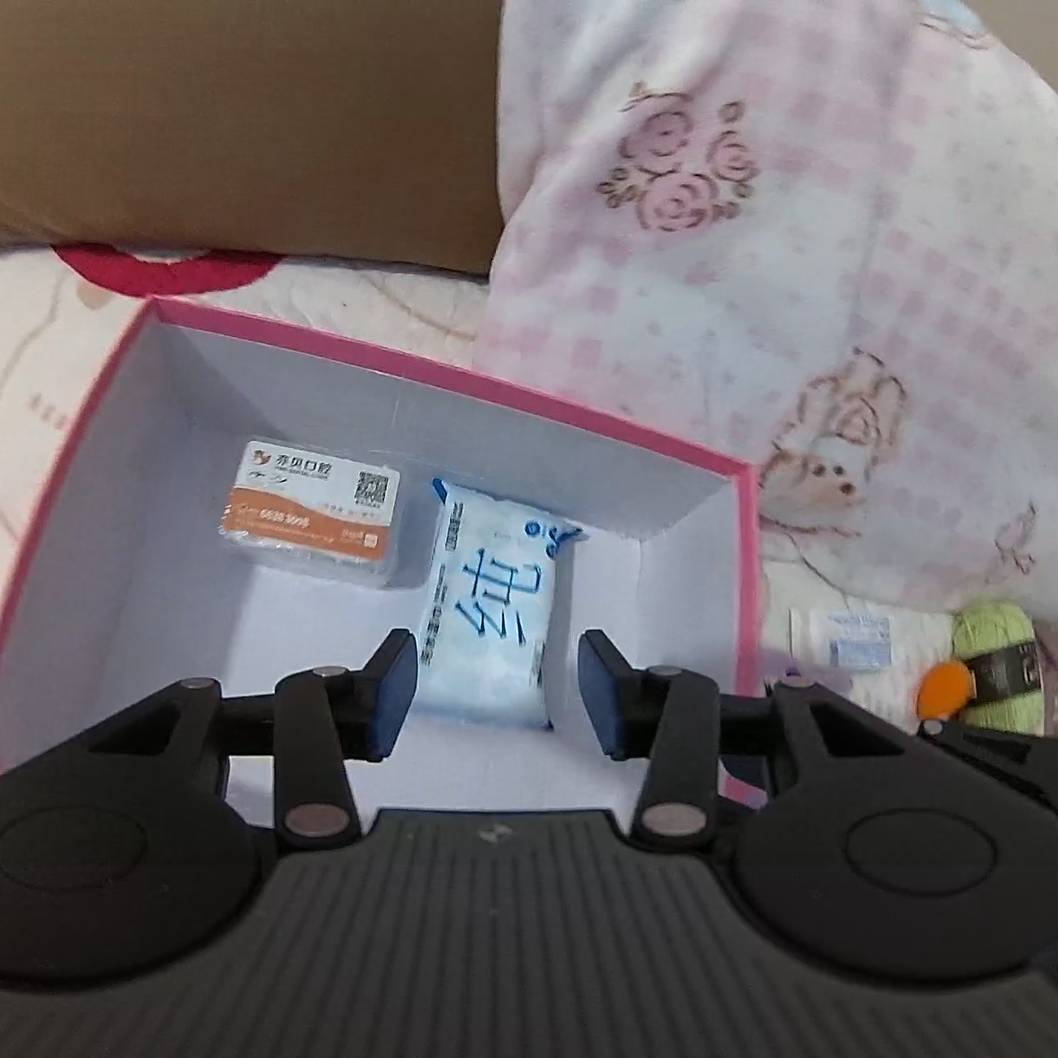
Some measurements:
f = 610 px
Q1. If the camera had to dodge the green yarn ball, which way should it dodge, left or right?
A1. left

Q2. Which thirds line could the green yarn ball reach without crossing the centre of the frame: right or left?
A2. right

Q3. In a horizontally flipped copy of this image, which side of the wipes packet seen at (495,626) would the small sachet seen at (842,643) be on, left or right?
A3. left

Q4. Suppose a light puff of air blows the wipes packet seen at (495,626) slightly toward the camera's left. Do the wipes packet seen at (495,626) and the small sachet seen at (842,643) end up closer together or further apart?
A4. further apart

